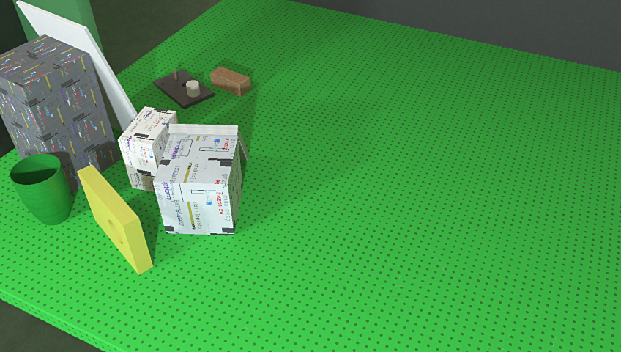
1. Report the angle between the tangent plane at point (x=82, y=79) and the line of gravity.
0 degrees
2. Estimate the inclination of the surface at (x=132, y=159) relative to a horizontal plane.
90 degrees
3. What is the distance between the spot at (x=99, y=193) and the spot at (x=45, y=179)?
15.2 cm
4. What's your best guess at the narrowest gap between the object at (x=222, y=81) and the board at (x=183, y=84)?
1.8 cm
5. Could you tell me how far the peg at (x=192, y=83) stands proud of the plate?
2.2 cm
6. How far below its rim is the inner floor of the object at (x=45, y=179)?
8.8 cm
